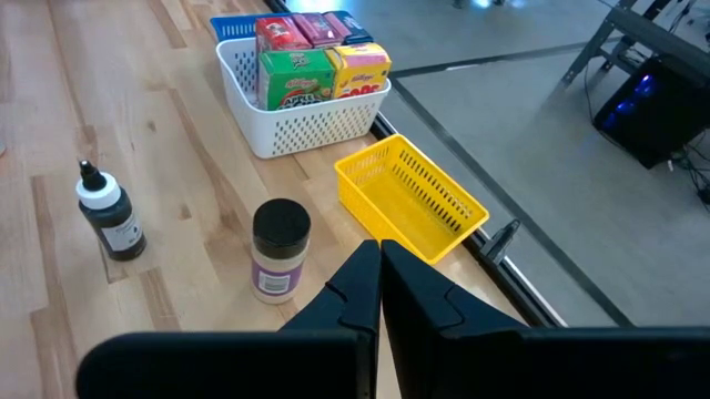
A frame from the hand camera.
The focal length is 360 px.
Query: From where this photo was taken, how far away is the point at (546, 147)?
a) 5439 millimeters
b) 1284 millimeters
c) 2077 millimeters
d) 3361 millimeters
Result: c
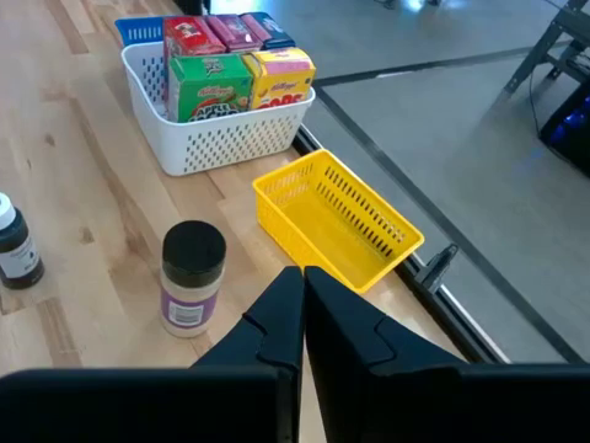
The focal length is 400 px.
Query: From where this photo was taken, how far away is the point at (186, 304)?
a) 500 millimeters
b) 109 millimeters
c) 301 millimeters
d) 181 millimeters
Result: c
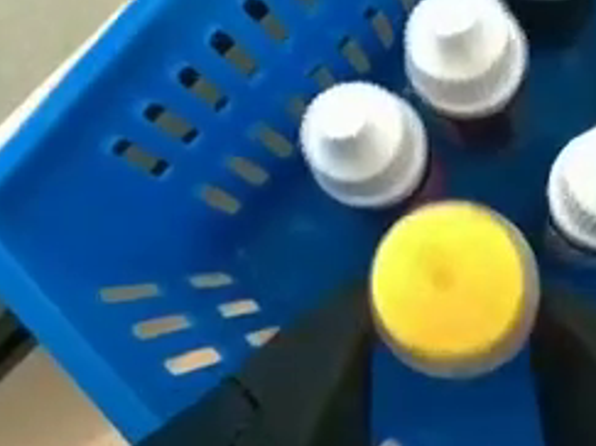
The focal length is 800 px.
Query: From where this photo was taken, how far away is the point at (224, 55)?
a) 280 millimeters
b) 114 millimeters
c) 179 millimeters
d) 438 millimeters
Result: b
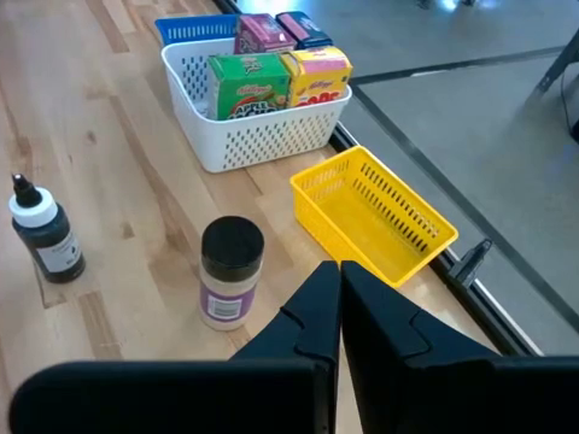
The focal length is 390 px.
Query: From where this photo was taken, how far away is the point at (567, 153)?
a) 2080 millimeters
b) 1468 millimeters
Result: a
